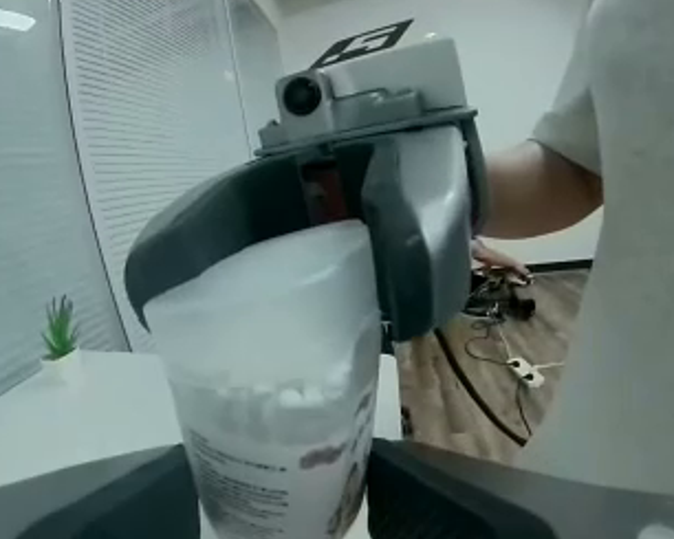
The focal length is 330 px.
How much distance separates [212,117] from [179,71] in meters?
0.246

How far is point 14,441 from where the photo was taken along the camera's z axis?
261mm

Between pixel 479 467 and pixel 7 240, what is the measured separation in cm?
69.7

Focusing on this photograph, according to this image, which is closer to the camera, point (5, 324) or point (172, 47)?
point (5, 324)

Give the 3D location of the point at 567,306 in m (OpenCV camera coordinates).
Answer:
(1.755, 0.269, 2.310)

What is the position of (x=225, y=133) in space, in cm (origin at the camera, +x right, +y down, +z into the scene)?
(-46.5, -59.4, 131.4)

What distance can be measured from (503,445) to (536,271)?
2.402 metres

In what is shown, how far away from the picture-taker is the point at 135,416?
33.0 cm

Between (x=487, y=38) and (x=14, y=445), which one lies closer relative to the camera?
(x=14, y=445)

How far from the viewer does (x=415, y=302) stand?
0.208 feet

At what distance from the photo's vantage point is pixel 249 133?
1601 mm

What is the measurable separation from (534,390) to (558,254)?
2.139 m

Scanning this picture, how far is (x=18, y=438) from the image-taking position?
266 mm

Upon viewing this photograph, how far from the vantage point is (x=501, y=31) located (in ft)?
7.850

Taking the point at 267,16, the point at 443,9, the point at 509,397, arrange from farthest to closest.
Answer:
the point at 443,9 → the point at 267,16 → the point at 509,397

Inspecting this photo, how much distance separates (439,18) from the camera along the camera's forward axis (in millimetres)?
2401

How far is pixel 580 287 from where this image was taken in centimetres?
266.2
